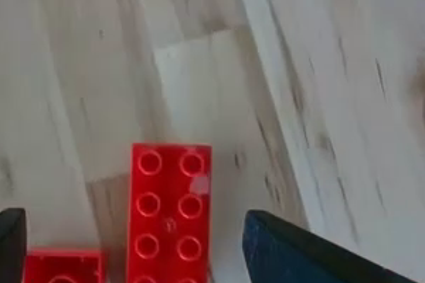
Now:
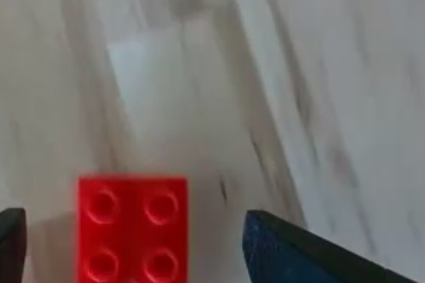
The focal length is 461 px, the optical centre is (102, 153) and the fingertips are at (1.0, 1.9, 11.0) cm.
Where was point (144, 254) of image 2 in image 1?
[179, 198]
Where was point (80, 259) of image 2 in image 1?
[132, 199]
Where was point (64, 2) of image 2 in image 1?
[121, 13]
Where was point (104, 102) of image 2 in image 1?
[150, 91]
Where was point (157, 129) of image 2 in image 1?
[189, 112]
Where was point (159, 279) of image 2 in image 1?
[189, 215]
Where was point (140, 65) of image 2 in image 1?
[178, 66]
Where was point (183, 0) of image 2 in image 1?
[211, 19]
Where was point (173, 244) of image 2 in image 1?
[200, 191]
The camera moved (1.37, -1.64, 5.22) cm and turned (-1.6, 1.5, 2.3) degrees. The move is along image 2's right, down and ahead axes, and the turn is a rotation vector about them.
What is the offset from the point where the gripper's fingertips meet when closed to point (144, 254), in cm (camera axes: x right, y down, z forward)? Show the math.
Match in image 1: (179, 198)
Lens distortion: small
Without the rotation = (179, 198) rotated by (1.6, -1.5, -2.3) degrees = (168, 182)
Parallax in y = 182 - 254 = -72 px
Pixels from centre = 182 - 153 = 29 px
Depth = (focal length * move down - pixels from centre * move ahead) / parallax = (461 * (-1.64) - 29 * 5.22) / (-72) = (-756.04 - 151.38) / (-72) = -907.42 / (-72) = 12.6 cm
Right of the camera = (x - centre x) * depth / focal length = (144 - 102) * 12.6 / 461 = 1.1 cm
Down from the camera = (y - centre y) * depth / focal length = (254 - 153) * 12.6 / 461 = 2.8 cm
From the fingertips = (right, down, depth) - fingertips = (1.1, 2.8, 12.6) - (1.0, 1.9, 11.0) = (0.1, 0.9, 1.6) cm
Between the fingers? maybe
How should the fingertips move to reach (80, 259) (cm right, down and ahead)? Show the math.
Match in image 1: (132, 199)
Lens distortion: small
Without the rotation = (132, 199) rotated by (1.6, -1.5, -2.3) degrees = (121, 185)
Parallax in y = 185 - 259 = -74 px
Pixels from centre = 185 - 153 = 32 px
Depth = (focal length * move down - pixels from centre * move ahead) / parallax = (461 * (-1.64) - 32 * 5.22) / (-74) = (-756.04 - 167.04) / (-74) = -923.08 / (-74) = 12.5 cm
Right of the camera = (x - centre x) * depth / focal length = (80 - 102) * 12.5 / 461 = -0.6 cm
Down from the camera = (y - centre y) * depth / focal length = (259 - 153) * 12.5 / 461 = 2.9 cm
From the fingertips = (right, down, depth) - fingertips = (-0.6, 2.9, 12.5) - (1.0, 1.9, 11.0) = (-1.6, 1.0, 1.5) cm
Between the fingers? maybe
